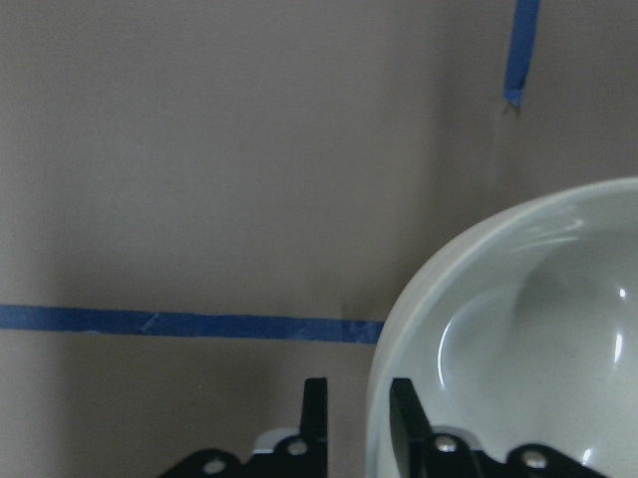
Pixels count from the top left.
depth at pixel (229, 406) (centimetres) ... 19
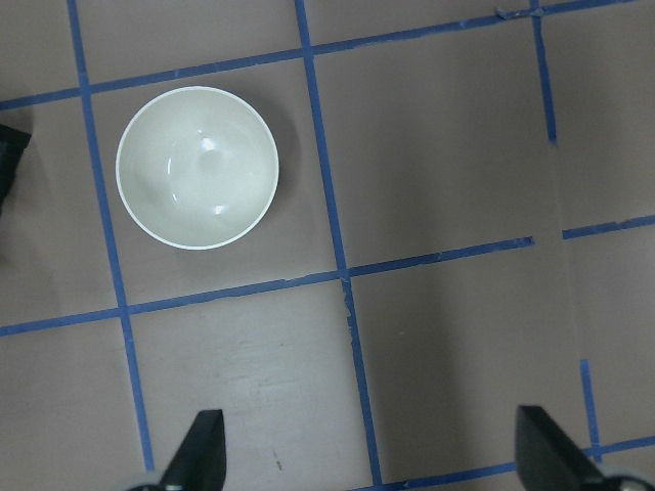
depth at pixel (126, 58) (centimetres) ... 50
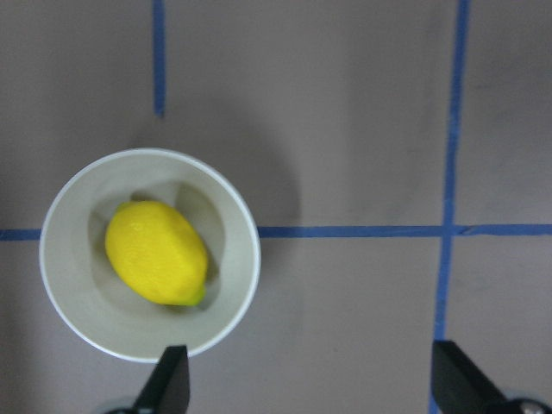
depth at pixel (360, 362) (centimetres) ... 36
